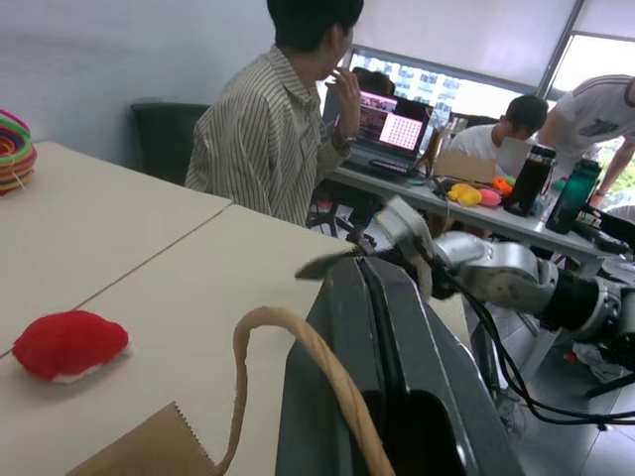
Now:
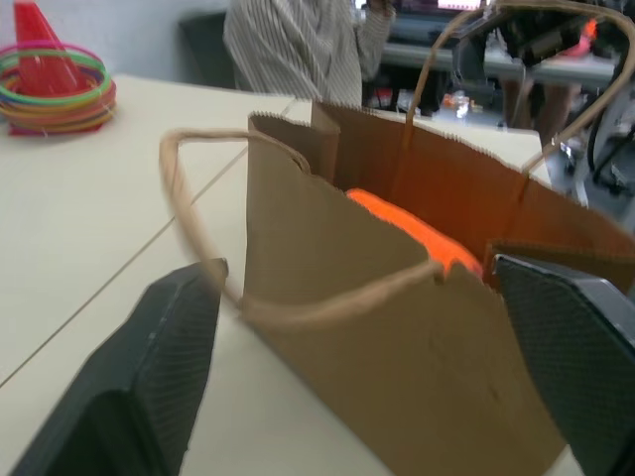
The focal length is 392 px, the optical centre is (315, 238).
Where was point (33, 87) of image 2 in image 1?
out of view
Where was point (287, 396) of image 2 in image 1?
out of view
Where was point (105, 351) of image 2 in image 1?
on the gripper
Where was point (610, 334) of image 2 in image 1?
on the gripper
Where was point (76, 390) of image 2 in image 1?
on the gripper
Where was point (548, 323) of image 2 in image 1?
on the gripper
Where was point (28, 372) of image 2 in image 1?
out of view
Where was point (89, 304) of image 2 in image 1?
out of view
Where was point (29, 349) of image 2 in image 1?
out of view
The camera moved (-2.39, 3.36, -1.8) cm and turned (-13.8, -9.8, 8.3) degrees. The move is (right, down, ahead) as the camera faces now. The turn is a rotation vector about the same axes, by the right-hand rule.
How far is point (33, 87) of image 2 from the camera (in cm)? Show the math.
In image 1: out of view, so can't triangulate
Estimated depth ≈ 61.1 cm
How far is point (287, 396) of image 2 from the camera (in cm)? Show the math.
In image 1: out of view, so can't triangulate
Estimated depth ≈ 26.2 cm
